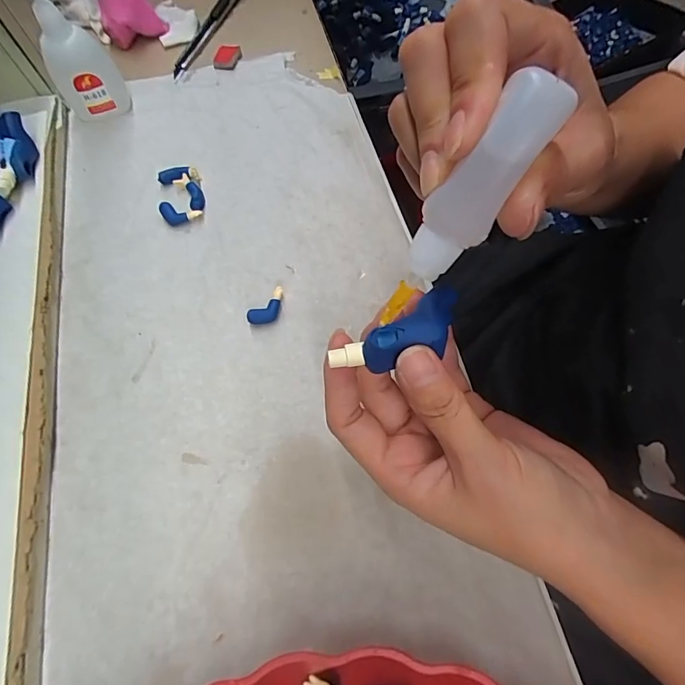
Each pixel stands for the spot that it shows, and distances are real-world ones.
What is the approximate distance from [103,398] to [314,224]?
6.55 inches

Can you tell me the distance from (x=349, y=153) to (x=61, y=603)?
1.019 ft

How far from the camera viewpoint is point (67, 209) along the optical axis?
0.969 feet

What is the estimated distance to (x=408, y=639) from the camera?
0.20 m

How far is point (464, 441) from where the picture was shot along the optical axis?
0.16 metres

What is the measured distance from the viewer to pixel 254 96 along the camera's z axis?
331 millimetres

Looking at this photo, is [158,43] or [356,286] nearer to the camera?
[356,286]

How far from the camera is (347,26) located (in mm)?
672

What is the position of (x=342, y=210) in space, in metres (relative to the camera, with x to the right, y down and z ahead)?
(0.000, -0.090, 0.290)

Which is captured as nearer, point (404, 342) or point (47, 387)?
point (404, 342)

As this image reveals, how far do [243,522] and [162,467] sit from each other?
0.174ft

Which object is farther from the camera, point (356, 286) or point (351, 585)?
point (356, 286)

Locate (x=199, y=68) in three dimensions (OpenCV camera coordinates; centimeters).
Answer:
(-11.9, -22.6, 34.4)

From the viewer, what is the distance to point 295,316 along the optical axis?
263mm

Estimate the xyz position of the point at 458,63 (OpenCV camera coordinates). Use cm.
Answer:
(3.4, -8.2, 12.4)

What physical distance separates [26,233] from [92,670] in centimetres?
24.1

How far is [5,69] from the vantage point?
293mm

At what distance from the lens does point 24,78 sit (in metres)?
0.30

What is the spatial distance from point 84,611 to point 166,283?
0.576 feet

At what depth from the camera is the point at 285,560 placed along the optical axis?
21.3 cm

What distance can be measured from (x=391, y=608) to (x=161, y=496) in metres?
0.12

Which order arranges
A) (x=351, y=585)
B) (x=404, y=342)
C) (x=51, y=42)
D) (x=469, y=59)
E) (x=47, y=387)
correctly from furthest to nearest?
(x=51, y=42), (x=47, y=387), (x=351, y=585), (x=404, y=342), (x=469, y=59)

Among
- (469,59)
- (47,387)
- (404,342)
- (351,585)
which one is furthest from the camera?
(47,387)
